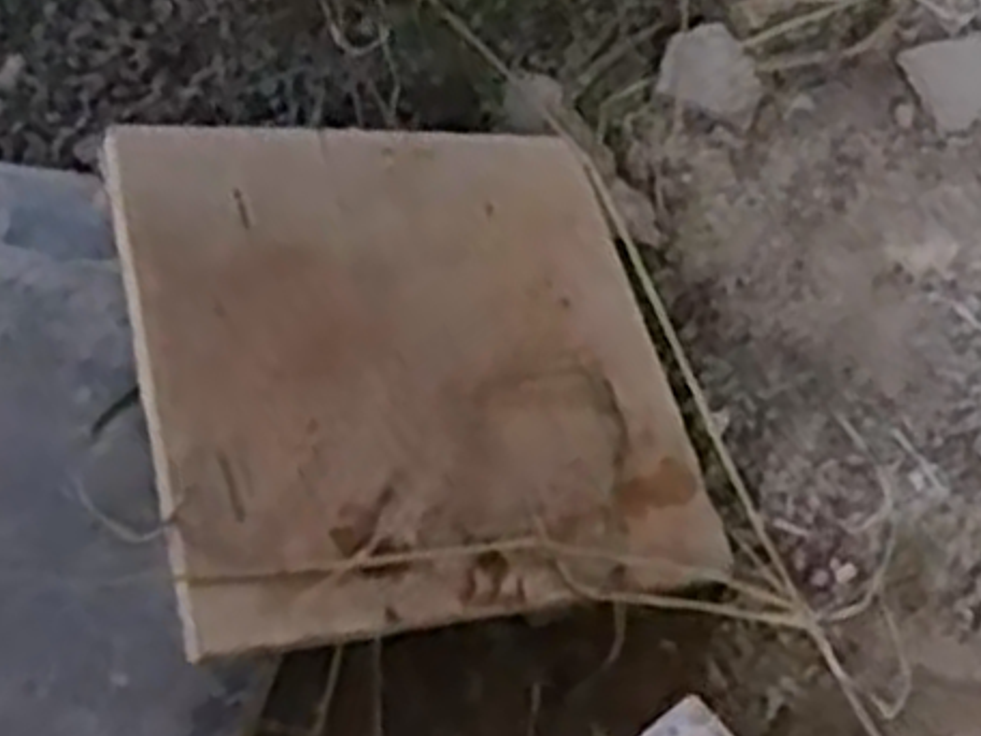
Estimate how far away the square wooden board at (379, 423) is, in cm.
70.0
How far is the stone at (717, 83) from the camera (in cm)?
85.7
